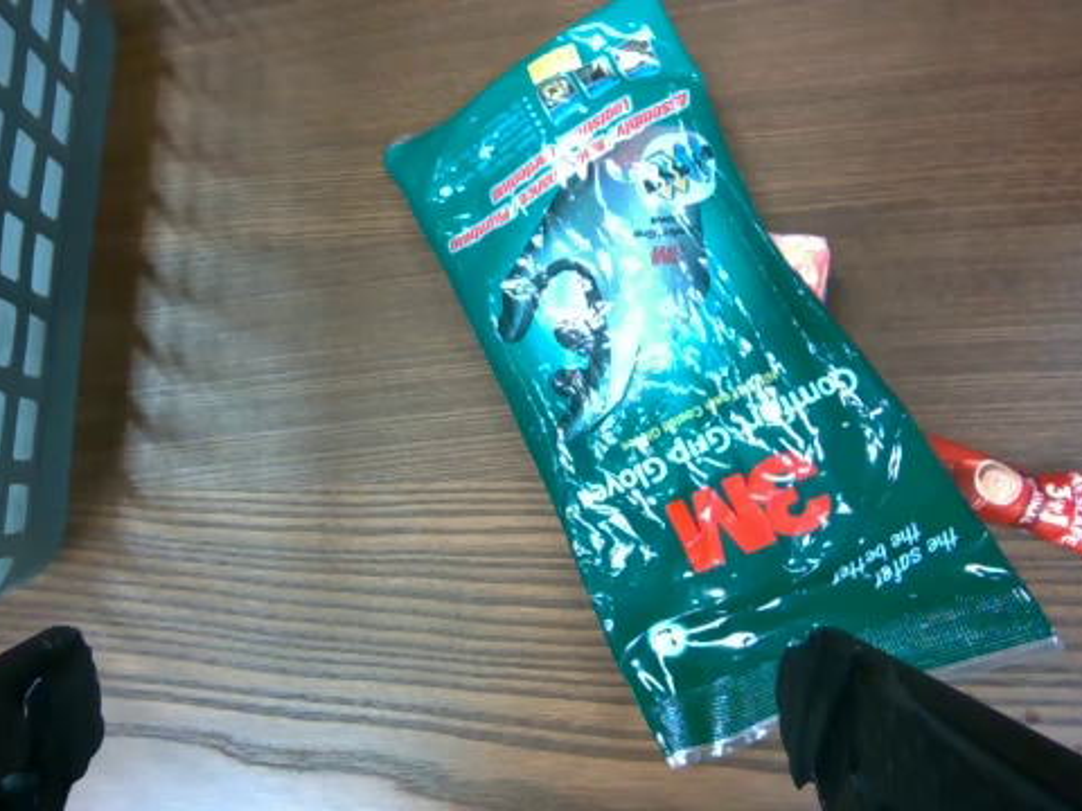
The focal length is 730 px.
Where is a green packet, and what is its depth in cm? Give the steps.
Location: (767, 517)
Edge pixels: (553, 499), (833, 323)
Size in the image = √((833 − 553)² + (499 − 323)²) = 331 px
True size ≈ 12.7 cm
Depth = focal length × true size / size in the image = 730 × 12.7 / 331 = 28.0 cm
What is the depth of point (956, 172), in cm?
32.3
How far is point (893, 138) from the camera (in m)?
0.329
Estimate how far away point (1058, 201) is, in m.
0.315
